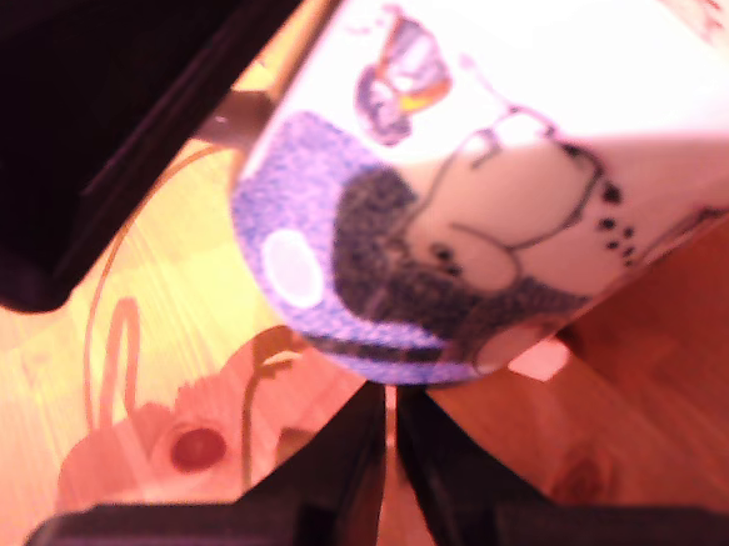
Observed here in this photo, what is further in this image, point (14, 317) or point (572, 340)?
point (14, 317)

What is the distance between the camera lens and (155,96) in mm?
94

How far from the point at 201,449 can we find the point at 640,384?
0.152m

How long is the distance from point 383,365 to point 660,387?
8.4 cm

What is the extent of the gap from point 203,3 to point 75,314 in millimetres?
233

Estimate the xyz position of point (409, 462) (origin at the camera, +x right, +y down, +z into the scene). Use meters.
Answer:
(0.008, 0.035, 0.104)

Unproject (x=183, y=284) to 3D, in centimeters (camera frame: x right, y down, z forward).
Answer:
(-7.6, 0.5, 24.2)

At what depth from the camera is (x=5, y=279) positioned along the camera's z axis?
9.7cm

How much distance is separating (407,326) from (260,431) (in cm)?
13.1

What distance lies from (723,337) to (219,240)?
181 millimetres

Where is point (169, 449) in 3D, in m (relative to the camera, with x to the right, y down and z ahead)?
(-0.074, 0.067, 0.221)

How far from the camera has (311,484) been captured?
0.084 metres

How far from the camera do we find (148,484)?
0.727 feet

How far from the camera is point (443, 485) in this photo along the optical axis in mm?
83

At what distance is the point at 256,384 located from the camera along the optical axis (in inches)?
8.11

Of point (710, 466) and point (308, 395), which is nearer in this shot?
point (710, 466)

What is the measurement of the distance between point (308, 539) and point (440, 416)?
0.052 m

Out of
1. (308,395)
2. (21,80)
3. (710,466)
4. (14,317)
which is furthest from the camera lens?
(14,317)

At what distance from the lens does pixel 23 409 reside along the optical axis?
0.280m

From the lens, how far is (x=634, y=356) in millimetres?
142

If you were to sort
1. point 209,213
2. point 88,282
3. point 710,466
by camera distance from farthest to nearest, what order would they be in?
point 88,282
point 209,213
point 710,466

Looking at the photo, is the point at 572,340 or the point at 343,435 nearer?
the point at 343,435

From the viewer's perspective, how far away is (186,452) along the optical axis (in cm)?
21.5
